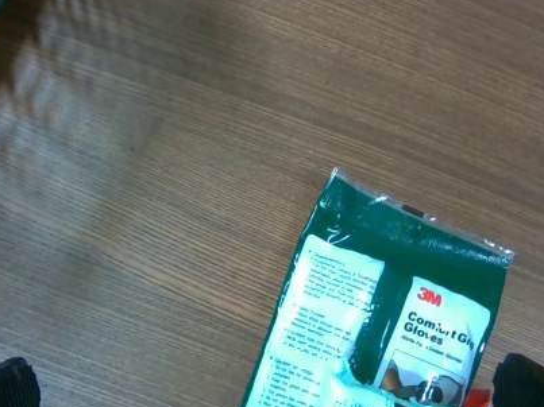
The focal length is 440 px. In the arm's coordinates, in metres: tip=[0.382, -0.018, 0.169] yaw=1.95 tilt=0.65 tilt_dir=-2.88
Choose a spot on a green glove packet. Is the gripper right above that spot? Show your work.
Green glove packet: pixel (375, 336)
Where the gripper would land: (239, 337)
Offset right in the image ≈ 0.082 m
Offset up in the image ≈ 0.003 m
Image right, in the arm's axes = (cos(yaw), sin(yaw)) = (cos(1.95), sin(1.95)) = (-0.370, 0.929)
Image up, in the arm's axes = (-sin(yaw), cos(yaw)) = (-0.929, -0.370)
Move = offset right * image right + offset up * image up = 0.082 * (-0.370, 0.929) + 0.003 * (-0.929, -0.370) = (-0.033, 0.075) m
New position = tip + move = (0.382, -0.018) + (-0.033, 0.075) = (0.349, 0.057) m
Length of the move = sqrt((-0.033)^2 + 0.075^2) = 0.082 m
Lined up (within 0.02 m)? 0.082 >= 0.02, so no
